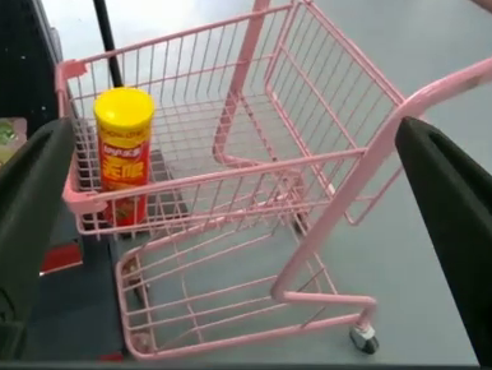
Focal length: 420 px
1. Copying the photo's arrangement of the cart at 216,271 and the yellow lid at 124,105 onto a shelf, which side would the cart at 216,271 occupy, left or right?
Right.
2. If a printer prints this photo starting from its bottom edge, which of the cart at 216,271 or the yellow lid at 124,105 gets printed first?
The cart.
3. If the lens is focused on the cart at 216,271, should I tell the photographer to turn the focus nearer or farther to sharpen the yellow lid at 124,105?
Nearer.
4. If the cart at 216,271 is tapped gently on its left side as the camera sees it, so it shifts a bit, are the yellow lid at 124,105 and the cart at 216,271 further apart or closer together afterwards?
Further apart.
